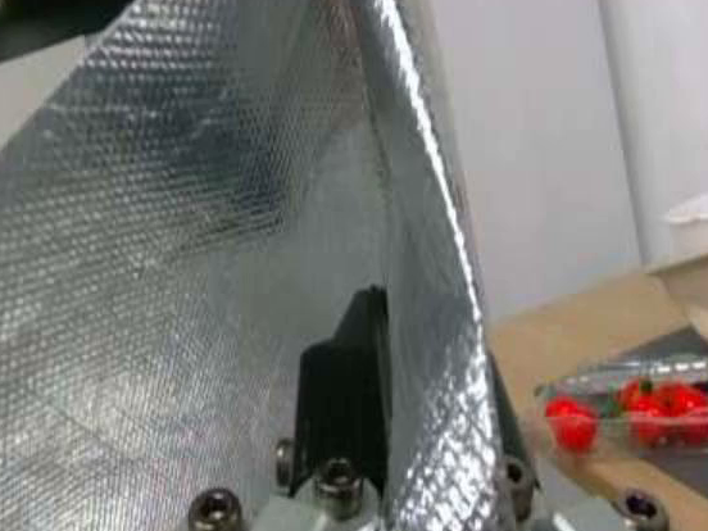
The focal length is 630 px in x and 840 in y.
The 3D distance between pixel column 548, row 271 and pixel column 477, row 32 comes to 0.42 m.
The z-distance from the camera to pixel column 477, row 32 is 1.35 m.
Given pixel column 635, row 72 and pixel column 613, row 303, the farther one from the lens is pixel column 635, row 72.
